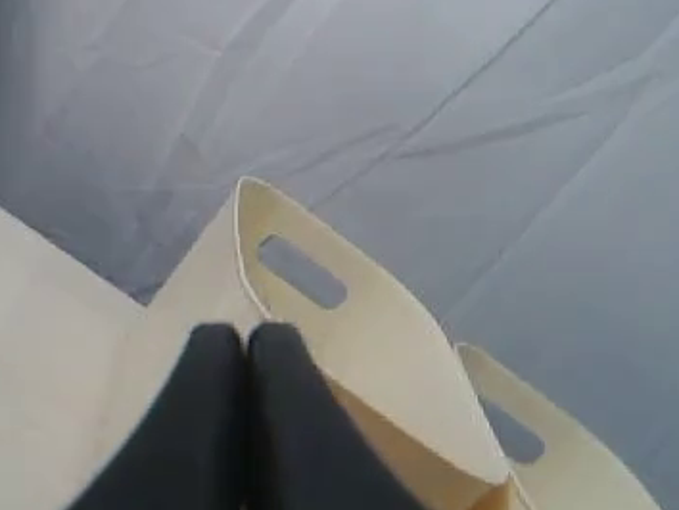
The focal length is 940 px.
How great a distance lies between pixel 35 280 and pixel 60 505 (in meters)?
0.196

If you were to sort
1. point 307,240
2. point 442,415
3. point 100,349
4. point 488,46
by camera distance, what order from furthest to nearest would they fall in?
point 488,46, point 307,240, point 100,349, point 442,415

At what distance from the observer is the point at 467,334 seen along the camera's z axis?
2.951 feet

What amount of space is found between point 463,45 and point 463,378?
31.4 centimetres

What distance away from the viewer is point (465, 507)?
19.37 inches

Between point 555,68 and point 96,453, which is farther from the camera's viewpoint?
point 555,68

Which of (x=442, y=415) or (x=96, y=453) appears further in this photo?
(x=442, y=415)

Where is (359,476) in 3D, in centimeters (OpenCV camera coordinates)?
(0.2, 1.9, 8.5)

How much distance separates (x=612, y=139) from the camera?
827 millimetres

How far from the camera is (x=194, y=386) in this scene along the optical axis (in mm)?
98

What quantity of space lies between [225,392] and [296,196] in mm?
747

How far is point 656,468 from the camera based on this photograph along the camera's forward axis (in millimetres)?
952

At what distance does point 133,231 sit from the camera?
85.4cm

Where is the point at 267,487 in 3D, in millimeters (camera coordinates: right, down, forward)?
(-7, 21, 90)

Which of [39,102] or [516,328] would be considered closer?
[39,102]

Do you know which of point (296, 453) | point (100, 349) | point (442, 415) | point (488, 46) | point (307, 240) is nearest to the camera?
point (296, 453)

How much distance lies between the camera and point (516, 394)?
722mm

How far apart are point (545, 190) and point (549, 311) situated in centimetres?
11.6

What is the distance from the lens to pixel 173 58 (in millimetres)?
795

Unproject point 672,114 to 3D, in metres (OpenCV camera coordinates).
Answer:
(0.276, -0.120, 0.821)

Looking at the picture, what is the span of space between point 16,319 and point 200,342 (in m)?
0.501

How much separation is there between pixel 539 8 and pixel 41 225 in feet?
1.580

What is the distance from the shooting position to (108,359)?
0.621 m
